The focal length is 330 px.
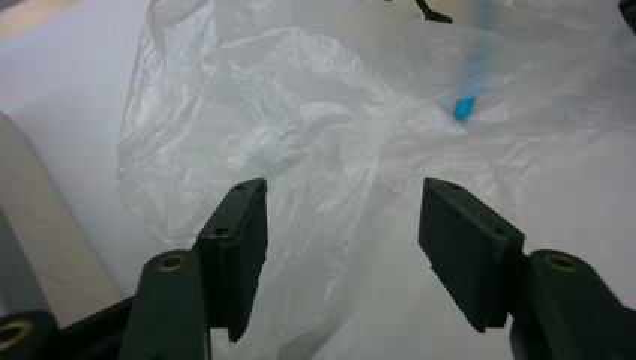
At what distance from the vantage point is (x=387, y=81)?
223 mm

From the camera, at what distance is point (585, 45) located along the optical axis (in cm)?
22.9

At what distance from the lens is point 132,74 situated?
241 mm

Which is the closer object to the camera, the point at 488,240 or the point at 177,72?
the point at 488,240

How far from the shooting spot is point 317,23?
24.2 cm

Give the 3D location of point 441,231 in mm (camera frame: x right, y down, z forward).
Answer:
(34, 14, 89)

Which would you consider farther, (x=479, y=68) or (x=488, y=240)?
(x=479, y=68)

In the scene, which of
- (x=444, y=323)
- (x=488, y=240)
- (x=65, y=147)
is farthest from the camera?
(x=65, y=147)

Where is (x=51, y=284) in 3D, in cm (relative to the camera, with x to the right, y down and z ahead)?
(-7.9, 3.1, 9.6)

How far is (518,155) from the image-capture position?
0.188m

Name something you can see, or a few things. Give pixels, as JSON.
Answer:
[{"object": "wrinkled film", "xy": [300, 128]}]

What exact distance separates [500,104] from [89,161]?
0.867ft

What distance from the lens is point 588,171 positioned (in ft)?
0.589

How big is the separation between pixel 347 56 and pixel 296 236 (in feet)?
0.447

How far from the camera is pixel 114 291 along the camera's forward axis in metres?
0.157

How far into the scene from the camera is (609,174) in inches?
7.01

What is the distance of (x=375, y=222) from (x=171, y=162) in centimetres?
12.8

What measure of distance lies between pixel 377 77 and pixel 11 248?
20.6cm
